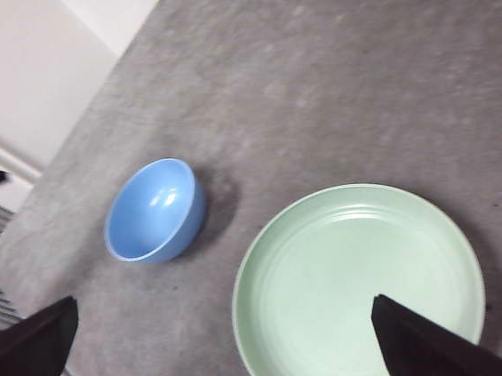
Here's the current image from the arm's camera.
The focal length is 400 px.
What is the depth value of the bowl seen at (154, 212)? [metres]
Answer: 0.527 meters
Quick one: lateral offset from the jaws to the bowl? [metres]
Answer: left 0.093 meters
Approach-axis distance from fingertips to the plate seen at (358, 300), please. [metres]
Answer: 0.178 meters
Give me the side offset to the plate, measured from the fingertips. [metres]
Answer: right 0.110 meters
